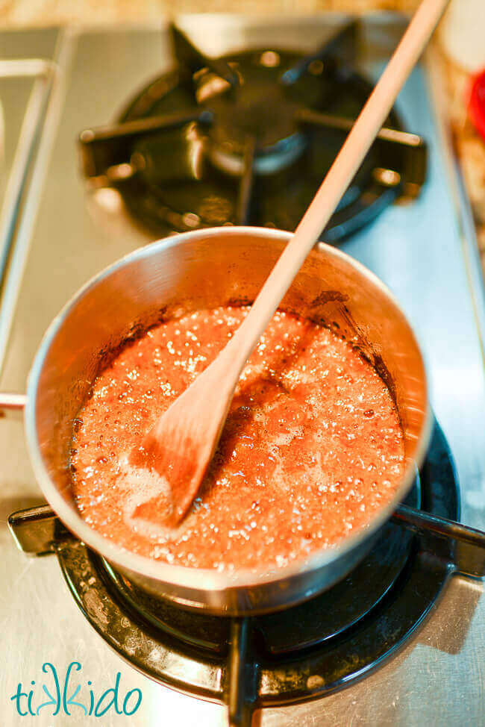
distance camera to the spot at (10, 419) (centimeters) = 49
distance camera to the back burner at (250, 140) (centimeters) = 53
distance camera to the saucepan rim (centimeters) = 35
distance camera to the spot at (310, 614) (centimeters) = 42
